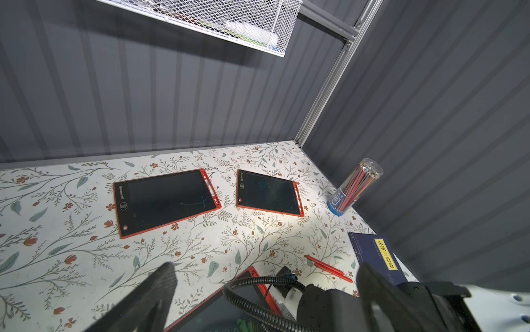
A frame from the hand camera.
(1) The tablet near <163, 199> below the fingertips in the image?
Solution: no
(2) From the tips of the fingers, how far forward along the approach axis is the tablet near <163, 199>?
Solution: 31.2 cm
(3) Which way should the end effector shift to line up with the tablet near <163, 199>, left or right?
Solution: left
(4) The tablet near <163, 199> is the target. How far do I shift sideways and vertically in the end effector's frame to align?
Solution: 25.2 cm left / 19.1 cm down
